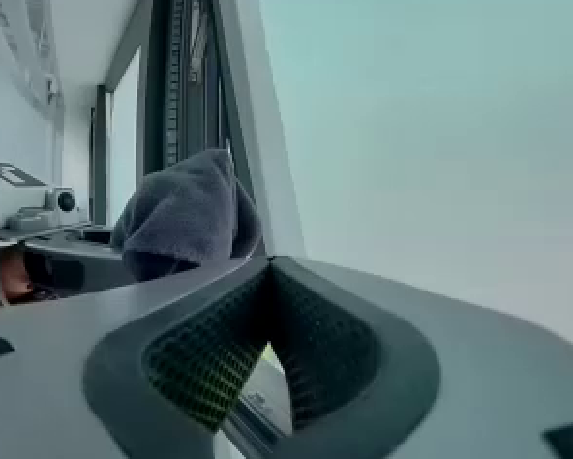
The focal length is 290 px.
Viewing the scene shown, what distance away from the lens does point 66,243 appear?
0.188 m

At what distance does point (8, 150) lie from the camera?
7.796 ft

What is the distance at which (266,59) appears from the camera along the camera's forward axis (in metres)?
0.407

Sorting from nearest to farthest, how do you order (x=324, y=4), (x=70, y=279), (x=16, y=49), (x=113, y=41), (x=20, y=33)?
1. (x=70, y=279)
2. (x=324, y=4)
3. (x=113, y=41)
4. (x=20, y=33)
5. (x=16, y=49)

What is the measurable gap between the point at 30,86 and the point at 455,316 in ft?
12.192

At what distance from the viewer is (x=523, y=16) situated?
157mm

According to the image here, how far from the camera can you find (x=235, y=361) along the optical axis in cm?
10.6

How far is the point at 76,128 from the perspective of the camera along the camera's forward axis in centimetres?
214.3

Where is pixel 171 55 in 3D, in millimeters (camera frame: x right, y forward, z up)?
(-189, 387, 266)

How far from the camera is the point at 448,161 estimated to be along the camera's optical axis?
0.266 metres

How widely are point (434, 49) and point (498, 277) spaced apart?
0.770 ft

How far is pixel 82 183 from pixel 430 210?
2806 millimetres

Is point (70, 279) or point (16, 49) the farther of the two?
point (16, 49)

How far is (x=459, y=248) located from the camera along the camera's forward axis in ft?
0.954

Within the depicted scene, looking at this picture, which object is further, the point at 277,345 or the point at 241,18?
the point at 241,18

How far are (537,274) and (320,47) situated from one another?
0.353 m

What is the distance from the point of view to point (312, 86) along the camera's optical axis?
360mm

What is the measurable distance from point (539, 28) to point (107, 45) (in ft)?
4.959

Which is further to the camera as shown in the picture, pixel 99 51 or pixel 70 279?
pixel 99 51

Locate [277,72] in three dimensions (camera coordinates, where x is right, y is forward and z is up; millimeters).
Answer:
(-13, 399, 235)

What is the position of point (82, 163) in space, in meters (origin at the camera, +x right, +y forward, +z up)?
(-1.813, 2.251, 0.466)

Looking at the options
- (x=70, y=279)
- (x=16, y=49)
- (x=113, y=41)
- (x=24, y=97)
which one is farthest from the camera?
(x=24, y=97)

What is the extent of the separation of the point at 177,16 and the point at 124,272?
1.392 ft
